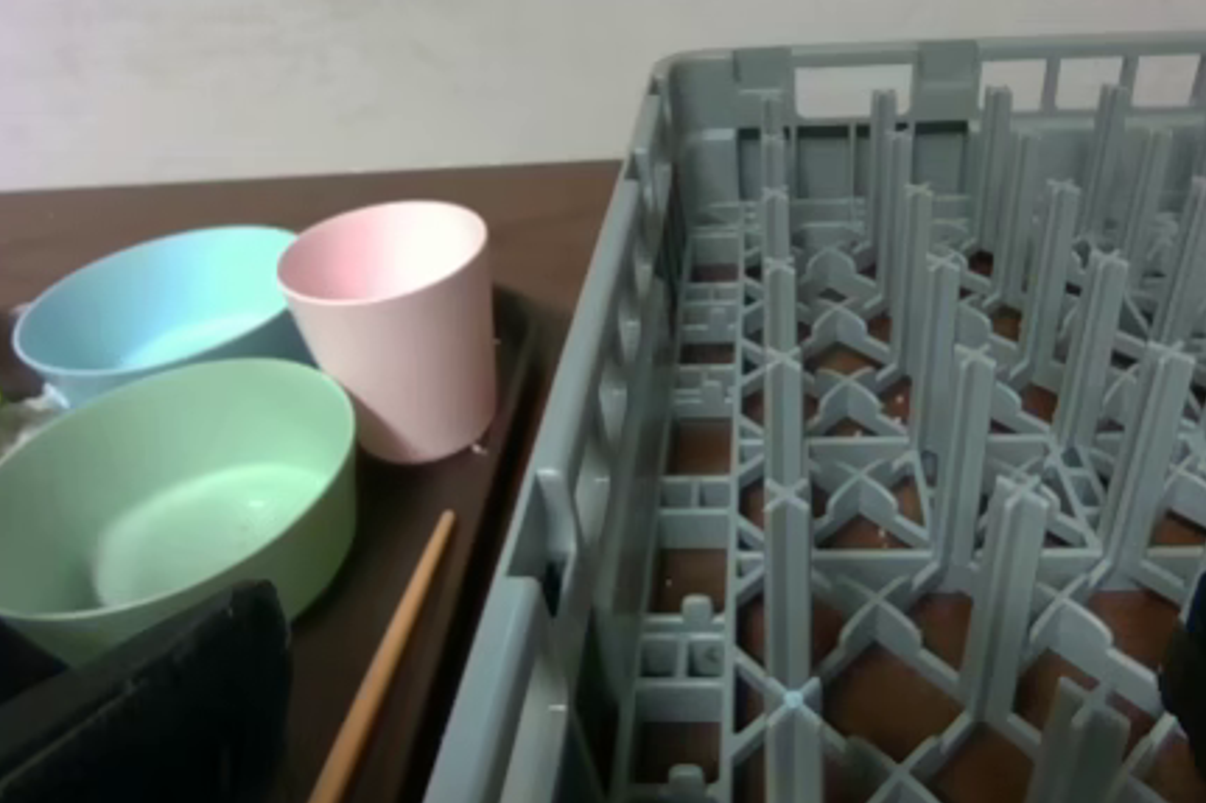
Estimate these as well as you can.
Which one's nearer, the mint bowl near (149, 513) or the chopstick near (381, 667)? the chopstick
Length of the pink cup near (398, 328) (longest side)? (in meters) 0.100 m
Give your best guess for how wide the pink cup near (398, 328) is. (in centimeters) 6.7 cm
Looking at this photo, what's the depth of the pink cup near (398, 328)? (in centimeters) 30.9 cm
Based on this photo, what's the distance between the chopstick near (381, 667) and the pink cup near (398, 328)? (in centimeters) 10.8 cm
